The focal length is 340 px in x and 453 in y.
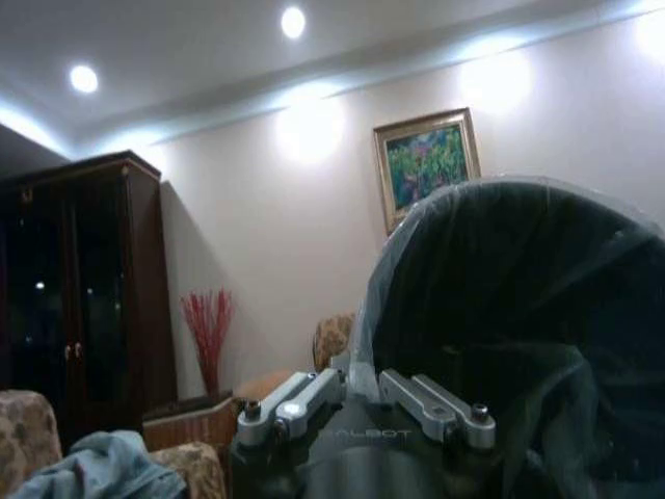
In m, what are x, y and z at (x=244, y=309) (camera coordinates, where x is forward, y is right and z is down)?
(2.730, -0.743, 0.343)

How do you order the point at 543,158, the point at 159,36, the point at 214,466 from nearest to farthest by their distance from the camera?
1. the point at 214,466
2. the point at 159,36
3. the point at 543,158

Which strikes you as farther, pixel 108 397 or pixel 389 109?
pixel 389 109

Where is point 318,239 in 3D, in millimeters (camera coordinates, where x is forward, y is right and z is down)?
(2751, -149, -79)

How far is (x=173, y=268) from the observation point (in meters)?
2.798

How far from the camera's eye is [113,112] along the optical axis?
9.402 ft

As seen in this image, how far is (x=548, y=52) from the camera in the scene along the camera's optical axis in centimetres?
278.6

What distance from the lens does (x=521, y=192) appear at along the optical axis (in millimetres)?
241

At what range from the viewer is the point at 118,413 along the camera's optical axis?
228.7 centimetres

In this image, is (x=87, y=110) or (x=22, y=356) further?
(x=87, y=110)

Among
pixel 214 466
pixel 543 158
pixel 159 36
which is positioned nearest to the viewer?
pixel 214 466

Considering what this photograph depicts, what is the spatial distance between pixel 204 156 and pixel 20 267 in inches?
55.92

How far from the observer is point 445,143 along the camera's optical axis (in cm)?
274.5

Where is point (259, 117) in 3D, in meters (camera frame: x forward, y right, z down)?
(2.879, -0.660, -0.860)

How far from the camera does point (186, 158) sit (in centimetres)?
288.5

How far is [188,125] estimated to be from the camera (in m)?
2.910

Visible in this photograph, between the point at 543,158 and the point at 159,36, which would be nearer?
the point at 159,36

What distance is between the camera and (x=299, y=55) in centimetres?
275.4

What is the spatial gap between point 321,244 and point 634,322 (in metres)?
2.533

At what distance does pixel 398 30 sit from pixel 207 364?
2.455 meters

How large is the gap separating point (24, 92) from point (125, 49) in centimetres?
85.3

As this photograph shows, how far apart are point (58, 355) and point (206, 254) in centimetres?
110.7

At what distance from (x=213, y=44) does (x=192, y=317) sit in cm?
150.4
